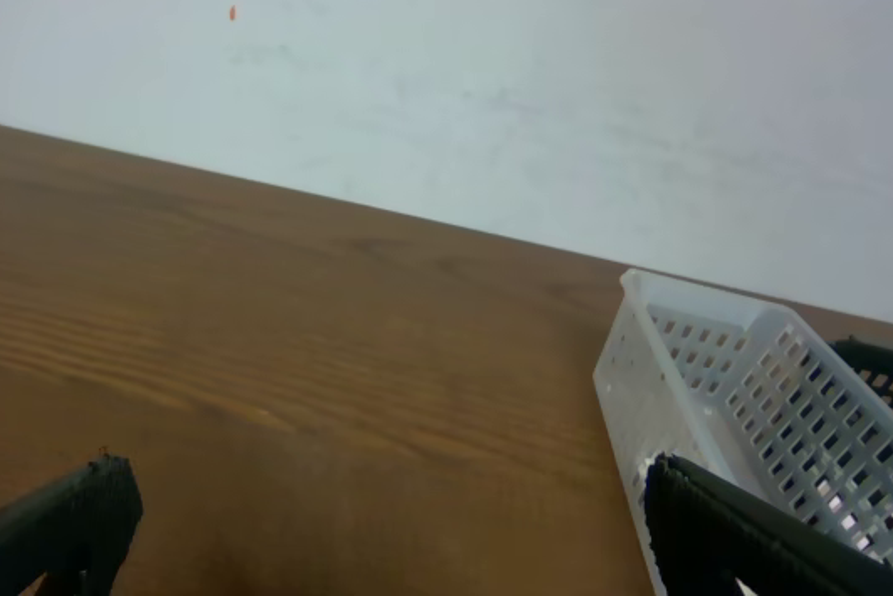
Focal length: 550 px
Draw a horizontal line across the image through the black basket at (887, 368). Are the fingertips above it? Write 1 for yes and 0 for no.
0
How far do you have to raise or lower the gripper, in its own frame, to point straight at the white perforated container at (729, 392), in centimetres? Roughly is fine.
down 18
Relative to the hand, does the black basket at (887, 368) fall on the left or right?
right
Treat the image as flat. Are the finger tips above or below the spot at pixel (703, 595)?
above
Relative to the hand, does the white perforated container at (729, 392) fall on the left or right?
right
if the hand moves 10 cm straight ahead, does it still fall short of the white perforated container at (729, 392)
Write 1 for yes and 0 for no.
1
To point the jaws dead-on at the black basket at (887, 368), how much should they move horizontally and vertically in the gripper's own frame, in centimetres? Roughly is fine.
right 35 / down 14
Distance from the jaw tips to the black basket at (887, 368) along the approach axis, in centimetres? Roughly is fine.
24
